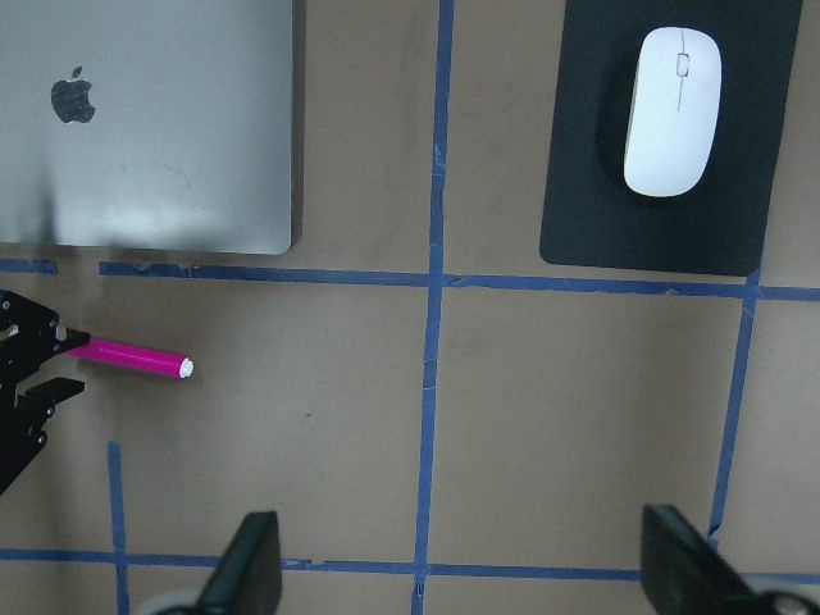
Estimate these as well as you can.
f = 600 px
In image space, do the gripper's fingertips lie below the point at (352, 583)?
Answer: Nope
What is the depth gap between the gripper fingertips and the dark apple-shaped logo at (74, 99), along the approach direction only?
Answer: 27.3 centimeters
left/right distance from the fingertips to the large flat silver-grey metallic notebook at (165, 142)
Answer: 18.7 centimeters to the left
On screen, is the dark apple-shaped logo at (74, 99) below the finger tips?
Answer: Nope
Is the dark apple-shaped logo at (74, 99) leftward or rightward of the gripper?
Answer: Left
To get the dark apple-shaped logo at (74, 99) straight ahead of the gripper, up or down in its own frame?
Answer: Up
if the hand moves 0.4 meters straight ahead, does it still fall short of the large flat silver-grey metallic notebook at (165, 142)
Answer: Nope
